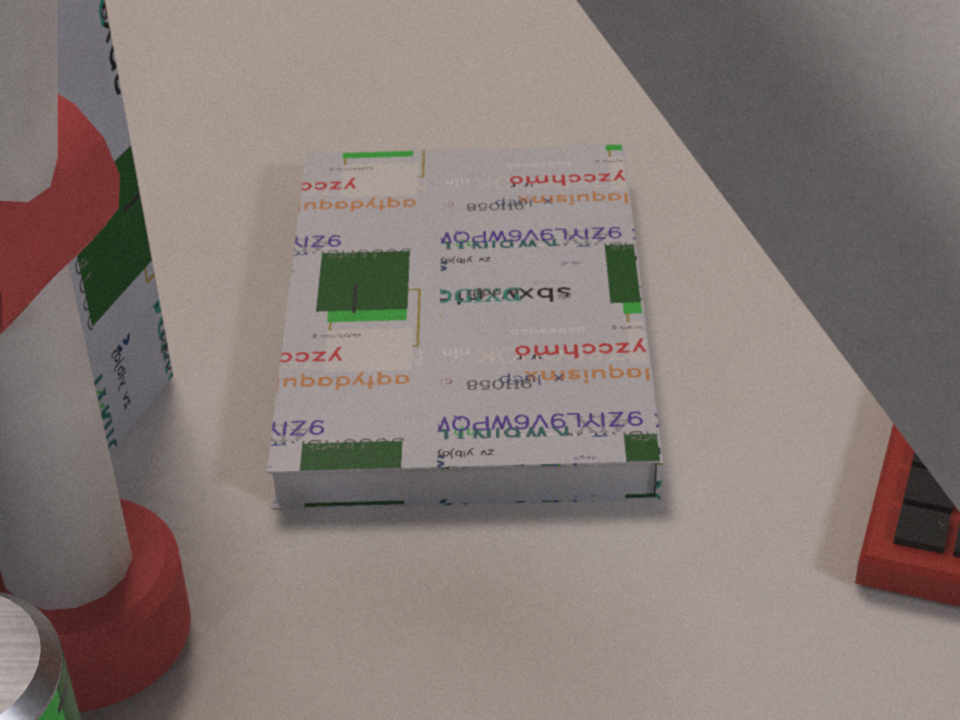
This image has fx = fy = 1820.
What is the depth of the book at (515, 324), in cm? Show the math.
Actual span ~ 13.4 cm
Opposite edges: (284, 331), (645, 321)
Span in the image = sqrt((645 - 284)**2 + (331 - 321)**2) = 361 px
Depth = focal length * actual span / span in the image = 1820 * 13.4 / 361 = 67.6 cm
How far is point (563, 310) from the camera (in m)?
0.68
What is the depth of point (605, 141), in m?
0.80
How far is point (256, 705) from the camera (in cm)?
56.3
